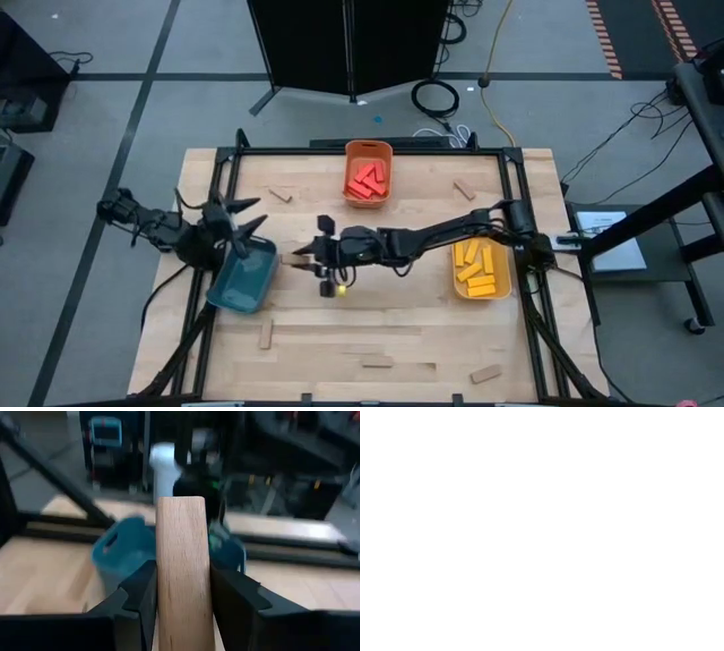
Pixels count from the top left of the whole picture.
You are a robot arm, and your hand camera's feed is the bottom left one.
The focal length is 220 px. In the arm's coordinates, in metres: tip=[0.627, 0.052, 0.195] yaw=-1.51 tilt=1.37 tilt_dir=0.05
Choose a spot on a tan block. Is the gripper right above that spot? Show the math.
Tan block: at (182, 571)
Spot straight below the gripper: (180, 568)
Offset right in the image ≈ -0.001 m
Offset up in the image ≈ -0.013 m
Image right, in the arm's axes = (cos(yaw), sin(yaw)) = (cos(-1.51), sin(-1.51)) = (0.061, -0.998)
Image up, in the arm's axes = (-sin(yaw), cos(yaw)) = (0.998, 0.061)
Move = offset right * image right + offset up * image up = -0.001 * (0.061, -0.998) + (-0.013) * (0.998, 0.061) = (-0.013, 0.000) m
Target = tip + move = (0.627, 0.052) + (-0.013, 0.000) = (0.614, 0.052) m
Length of the move = sqrt((-0.013)^2 + 0.000^2) = 0.013 m
Lined up (within 0.02 m)? 0.013 < 0.02, so yes
